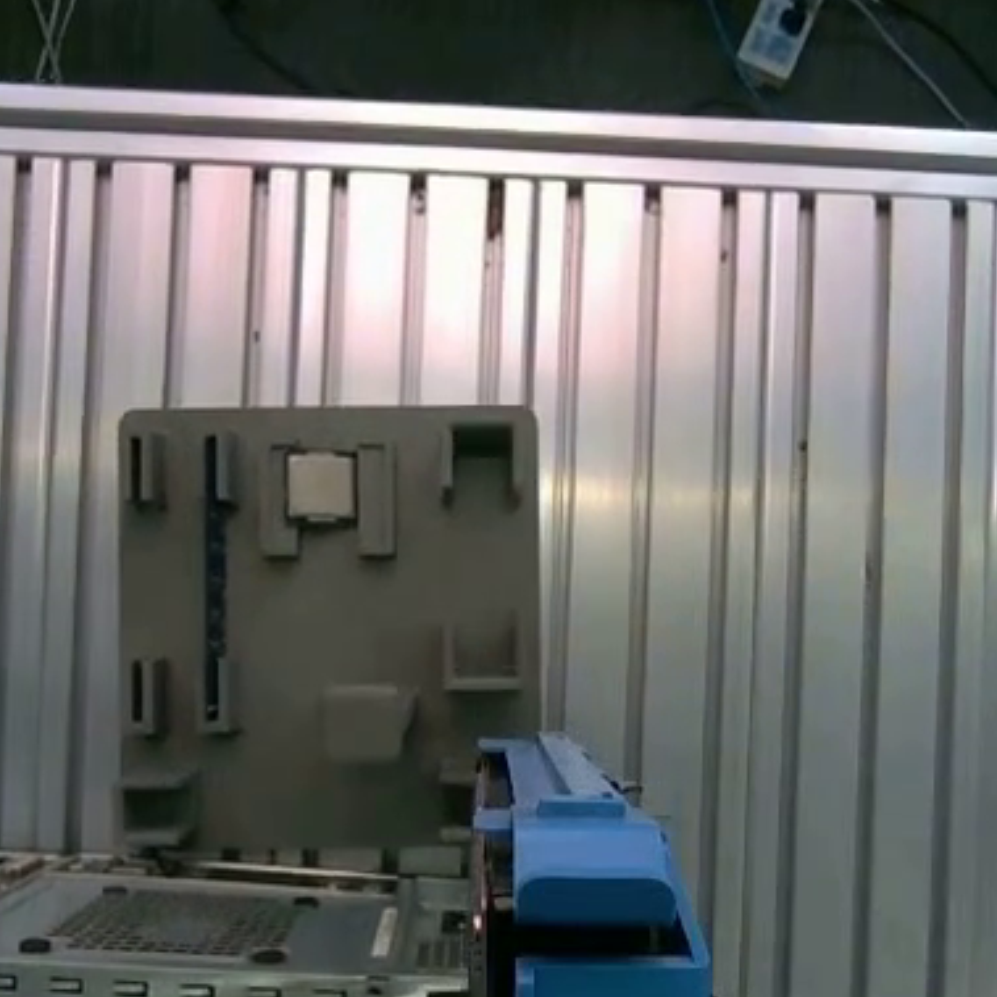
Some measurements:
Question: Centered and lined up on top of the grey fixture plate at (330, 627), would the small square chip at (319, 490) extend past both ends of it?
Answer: no

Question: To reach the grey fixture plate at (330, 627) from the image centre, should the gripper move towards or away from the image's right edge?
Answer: away from

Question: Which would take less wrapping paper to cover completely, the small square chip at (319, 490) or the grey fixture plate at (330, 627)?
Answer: the small square chip

